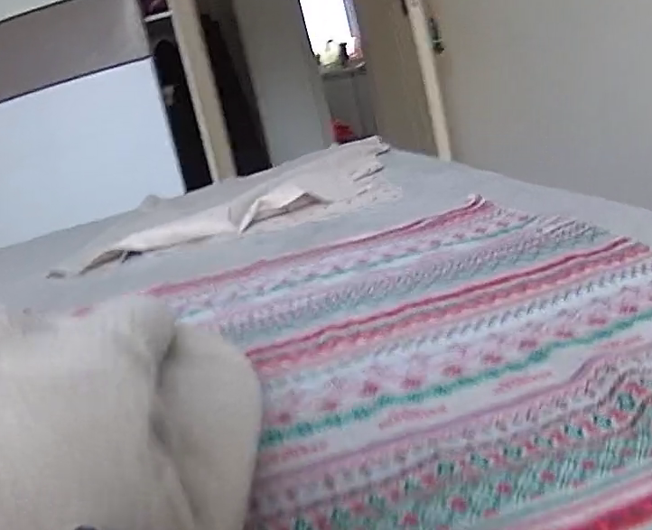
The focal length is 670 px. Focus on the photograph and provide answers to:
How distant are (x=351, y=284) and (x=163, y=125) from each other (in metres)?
1.818

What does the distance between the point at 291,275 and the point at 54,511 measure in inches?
21.53

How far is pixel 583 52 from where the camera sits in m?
1.540

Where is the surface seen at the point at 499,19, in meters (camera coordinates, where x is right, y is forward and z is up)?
(0.513, 1.831, 0.727)

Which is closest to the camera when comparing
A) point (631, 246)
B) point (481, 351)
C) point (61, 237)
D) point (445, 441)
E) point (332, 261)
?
point (445, 441)

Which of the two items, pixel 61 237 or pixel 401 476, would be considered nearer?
pixel 401 476

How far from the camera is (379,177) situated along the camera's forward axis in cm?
116.6

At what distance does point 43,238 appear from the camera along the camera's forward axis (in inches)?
58.20

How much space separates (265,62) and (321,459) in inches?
151.72

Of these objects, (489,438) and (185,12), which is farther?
(185,12)

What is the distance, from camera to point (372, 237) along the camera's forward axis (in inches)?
31.36

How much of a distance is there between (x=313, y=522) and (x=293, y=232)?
66.6 centimetres

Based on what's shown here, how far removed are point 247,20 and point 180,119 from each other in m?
1.841

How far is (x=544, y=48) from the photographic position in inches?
66.53

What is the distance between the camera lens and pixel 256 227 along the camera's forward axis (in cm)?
100.3

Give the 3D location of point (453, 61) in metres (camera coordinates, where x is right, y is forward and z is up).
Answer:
(0.433, 2.160, 0.687)

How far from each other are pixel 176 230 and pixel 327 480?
73.6 centimetres

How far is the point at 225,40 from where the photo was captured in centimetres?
389.6

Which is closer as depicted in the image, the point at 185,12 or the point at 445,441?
the point at 445,441

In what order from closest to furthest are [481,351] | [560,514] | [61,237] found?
[560,514] < [481,351] < [61,237]

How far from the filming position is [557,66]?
65.52 inches

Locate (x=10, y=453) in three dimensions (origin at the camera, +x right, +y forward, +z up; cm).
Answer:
(-9.0, 17.1, -5.2)

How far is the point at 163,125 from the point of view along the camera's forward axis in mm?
2257
